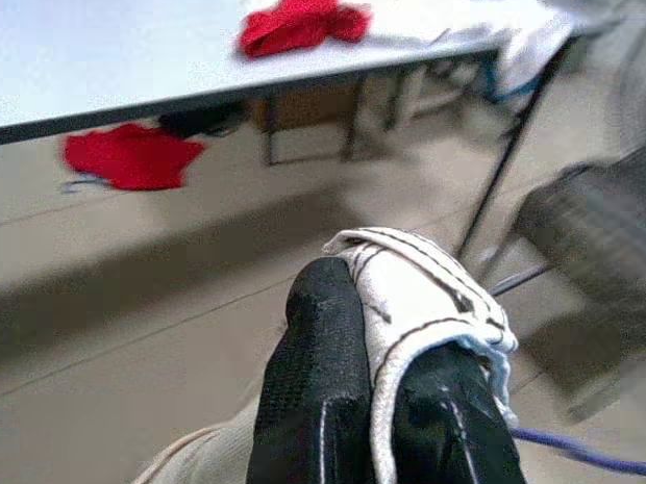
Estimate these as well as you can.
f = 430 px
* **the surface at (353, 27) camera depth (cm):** 53.2
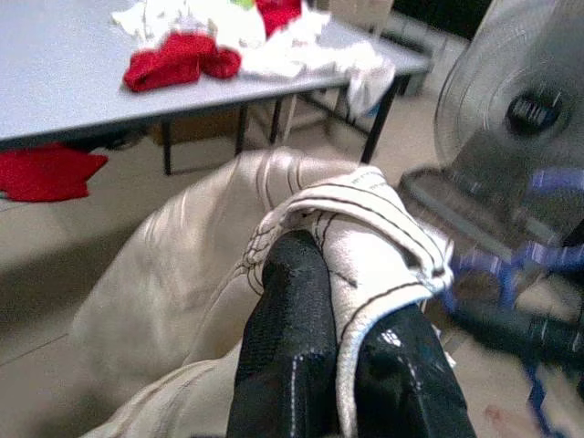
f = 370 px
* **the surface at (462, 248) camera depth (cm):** 87.0
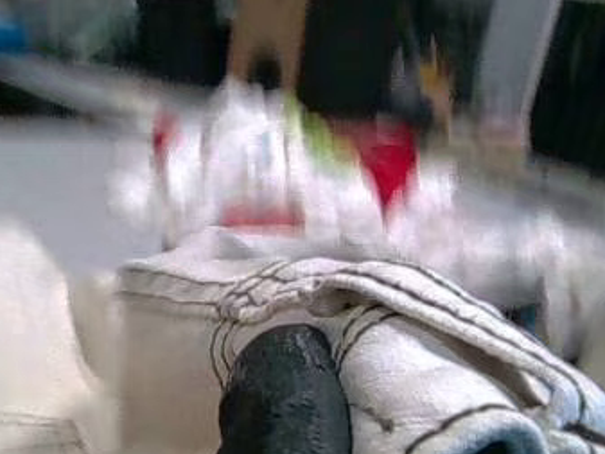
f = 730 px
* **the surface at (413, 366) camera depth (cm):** 7.4
